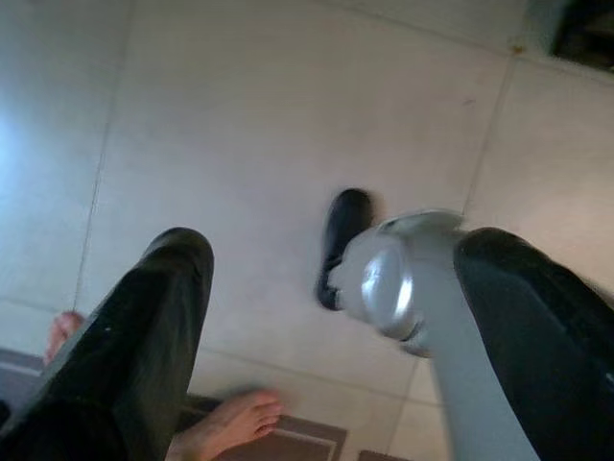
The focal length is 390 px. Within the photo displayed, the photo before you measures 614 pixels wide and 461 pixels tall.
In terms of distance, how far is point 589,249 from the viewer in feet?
1.921

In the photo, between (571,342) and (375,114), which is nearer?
(571,342)

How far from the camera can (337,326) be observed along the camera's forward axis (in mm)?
616

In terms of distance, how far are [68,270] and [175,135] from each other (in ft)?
0.907

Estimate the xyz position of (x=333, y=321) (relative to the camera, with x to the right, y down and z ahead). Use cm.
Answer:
(3.5, 14.2, 61.5)

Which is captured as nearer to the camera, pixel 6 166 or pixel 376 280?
pixel 376 280

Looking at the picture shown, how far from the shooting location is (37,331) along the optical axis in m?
0.628

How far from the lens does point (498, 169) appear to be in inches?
22.52

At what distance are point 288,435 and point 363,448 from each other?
0.128 m

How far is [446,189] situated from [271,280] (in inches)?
11.80

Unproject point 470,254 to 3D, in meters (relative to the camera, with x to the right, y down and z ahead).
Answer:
(0.039, 0.006, 0.095)

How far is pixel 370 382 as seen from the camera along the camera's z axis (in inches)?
24.80

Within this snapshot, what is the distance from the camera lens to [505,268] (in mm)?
80

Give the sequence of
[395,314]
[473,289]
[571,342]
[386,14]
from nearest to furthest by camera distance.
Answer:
[571,342], [473,289], [395,314], [386,14]

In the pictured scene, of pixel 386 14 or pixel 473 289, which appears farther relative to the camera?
pixel 386 14

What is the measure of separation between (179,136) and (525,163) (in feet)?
1.686

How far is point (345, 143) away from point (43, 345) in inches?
23.09

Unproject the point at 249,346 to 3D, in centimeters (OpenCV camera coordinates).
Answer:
(-9.9, 18.5, 62.4)

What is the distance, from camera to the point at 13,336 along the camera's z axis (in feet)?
2.076

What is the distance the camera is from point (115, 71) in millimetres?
564

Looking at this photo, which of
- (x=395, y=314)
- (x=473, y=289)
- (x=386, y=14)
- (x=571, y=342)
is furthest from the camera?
(x=386, y=14)

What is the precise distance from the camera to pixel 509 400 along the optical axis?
8.0 centimetres

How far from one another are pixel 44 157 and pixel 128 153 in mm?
131
